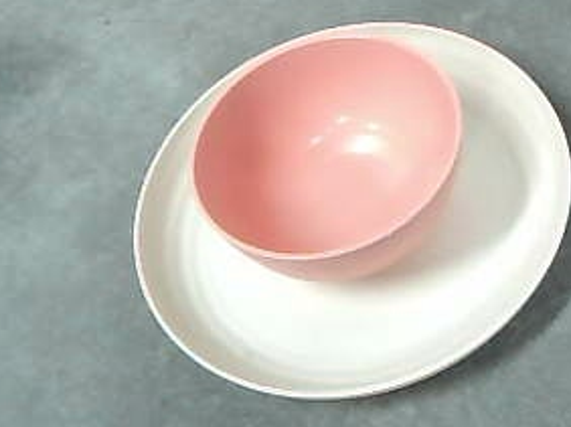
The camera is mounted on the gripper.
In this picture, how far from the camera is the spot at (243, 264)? around 43.5 centimetres
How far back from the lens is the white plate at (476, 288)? around 38.9 centimetres
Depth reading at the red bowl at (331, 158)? around 44.4 centimetres
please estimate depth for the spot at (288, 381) around 38.2 centimetres
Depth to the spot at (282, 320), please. around 41.0 centimetres
